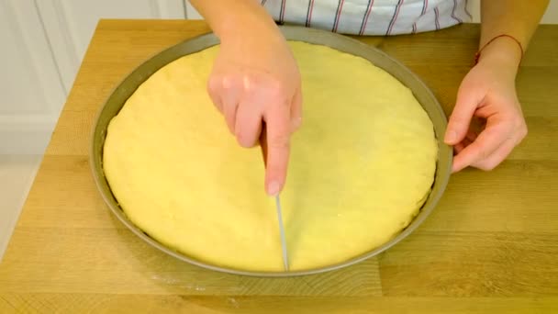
[request] What does the round metal baking pan measure lengthwise?
[reply] 39.7 cm
[request] How long would the yellow dough be if I held it up to a ruler?
[reply] 33.4 cm
[request] Hey, how wide's the red bracelet?
[reply] 5.5 cm
[request] Tell me how far into the scene the knife sits, measured from the camera.
[reply] 73.1 cm
[request] Next: the round metal baking pan or the yellow dough, which is closer to the camera?
[reply] the yellow dough
[request] From the camera, how far is the red bracelet?
[reply] 91.2 cm
